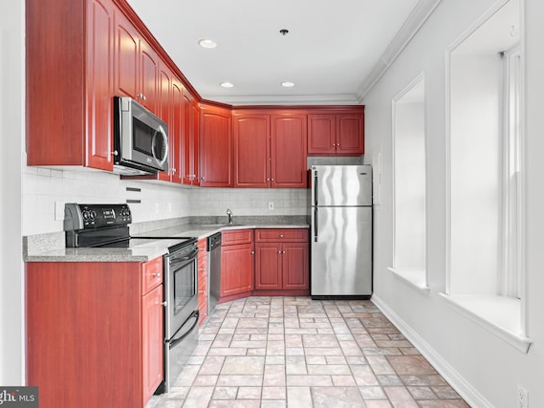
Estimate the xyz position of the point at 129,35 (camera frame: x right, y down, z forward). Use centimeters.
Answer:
(-99, -117, 256)

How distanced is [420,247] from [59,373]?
3.05 m

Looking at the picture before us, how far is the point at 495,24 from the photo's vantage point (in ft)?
6.36

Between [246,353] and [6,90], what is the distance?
7.62 feet

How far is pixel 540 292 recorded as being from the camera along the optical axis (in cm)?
151

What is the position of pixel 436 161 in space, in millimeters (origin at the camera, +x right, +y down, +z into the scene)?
(1149, -300, 2529)

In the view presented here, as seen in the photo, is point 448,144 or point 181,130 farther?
point 181,130

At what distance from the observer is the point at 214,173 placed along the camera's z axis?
4.66 m

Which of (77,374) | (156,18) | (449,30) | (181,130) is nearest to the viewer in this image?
(77,374)

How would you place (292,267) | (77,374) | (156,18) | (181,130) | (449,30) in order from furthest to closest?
(292,267) → (181,130) → (156,18) → (449,30) → (77,374)

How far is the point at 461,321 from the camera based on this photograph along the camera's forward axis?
2197mm

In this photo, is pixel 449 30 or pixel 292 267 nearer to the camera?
pixel 449 30

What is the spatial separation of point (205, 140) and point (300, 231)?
1.65m

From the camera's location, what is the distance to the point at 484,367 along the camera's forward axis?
6.39 feet

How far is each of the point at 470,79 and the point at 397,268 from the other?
1.89 meters

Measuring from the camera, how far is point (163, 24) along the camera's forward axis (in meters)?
2.89

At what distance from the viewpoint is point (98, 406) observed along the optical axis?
1.90 meters

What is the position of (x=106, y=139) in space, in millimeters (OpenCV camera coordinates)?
(-983, -387, 2187)

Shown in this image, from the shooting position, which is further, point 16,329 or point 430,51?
point 430,51

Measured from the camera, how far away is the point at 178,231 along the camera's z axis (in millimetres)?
3700

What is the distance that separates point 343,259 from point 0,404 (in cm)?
336

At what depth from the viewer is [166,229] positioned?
3983 millimetres

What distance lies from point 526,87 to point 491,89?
32.3 inches
